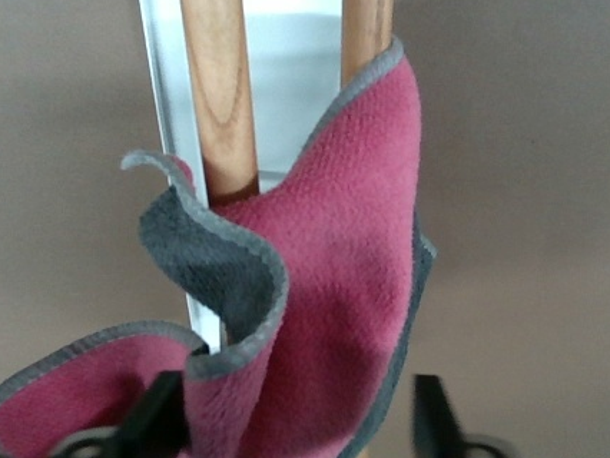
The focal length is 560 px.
**Question:** closer to camera: pixel (557, 317) or the point seen at (218, 59)?
**Answer:** the point seen at (218, 59)

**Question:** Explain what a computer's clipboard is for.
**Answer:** A clipboard temporarily holds copied or cut data so that it can be pasted elsewhere.

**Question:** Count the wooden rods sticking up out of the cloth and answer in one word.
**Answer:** Two

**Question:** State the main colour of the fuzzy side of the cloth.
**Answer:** The fuzzy side of the cloth is mainly pink.

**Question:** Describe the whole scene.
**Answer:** A pink cloth with a grey edge and a dark grey underside is draped around two wooden rods, with a pale, flat object behind them. They are set against a plain brownish-grey surface. Black gripper parts show at the bottom of the view.

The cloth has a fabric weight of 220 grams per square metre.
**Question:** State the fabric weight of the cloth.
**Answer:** 220 grams per square metre

